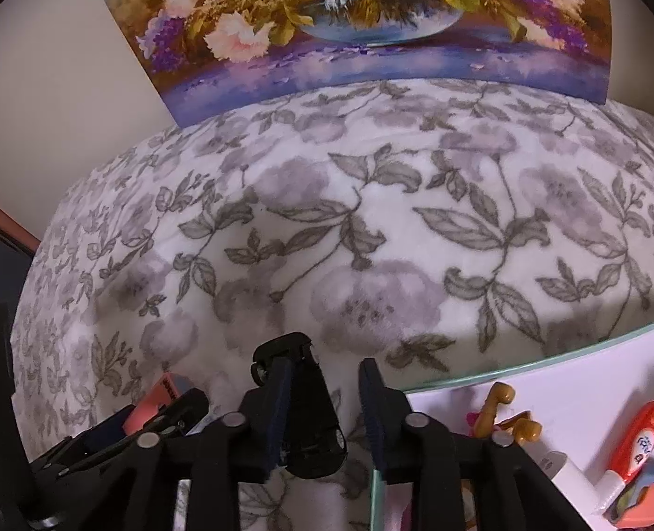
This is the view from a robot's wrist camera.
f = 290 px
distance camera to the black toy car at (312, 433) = 11.6cm
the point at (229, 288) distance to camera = 19.8cm
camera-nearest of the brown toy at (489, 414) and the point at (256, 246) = the brown toy at (489, 414)
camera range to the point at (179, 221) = 25.3cm
